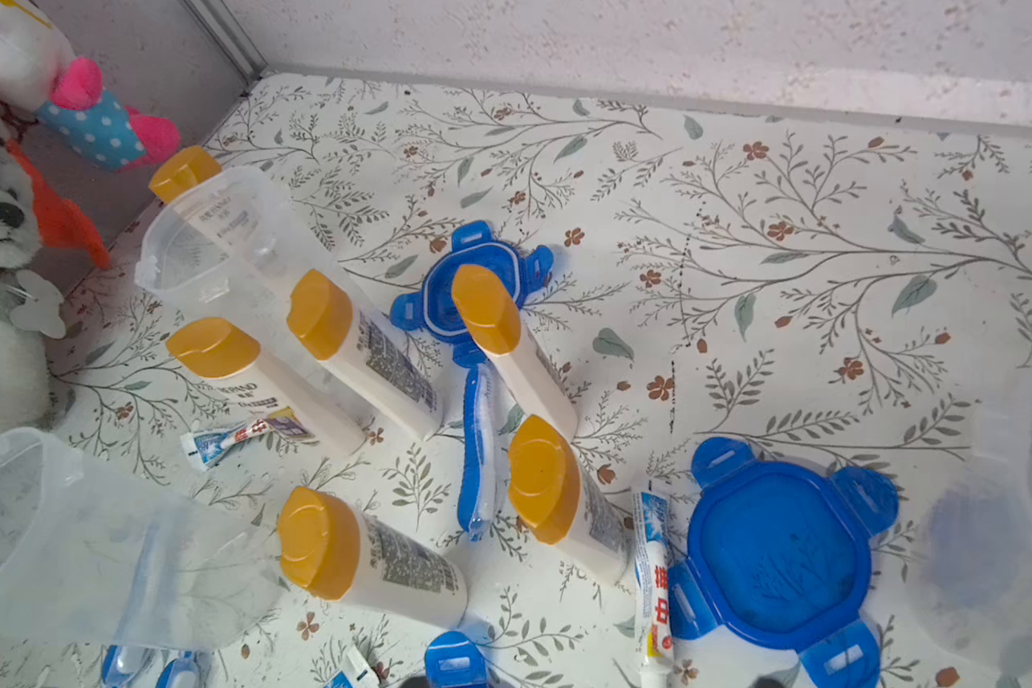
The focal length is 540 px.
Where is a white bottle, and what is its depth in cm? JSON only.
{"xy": [214, 349], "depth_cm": 27.0}
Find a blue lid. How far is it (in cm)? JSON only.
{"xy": [770, 577], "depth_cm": 27.0}
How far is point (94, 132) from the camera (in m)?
0.521
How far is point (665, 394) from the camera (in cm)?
33.2
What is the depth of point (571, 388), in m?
0.351
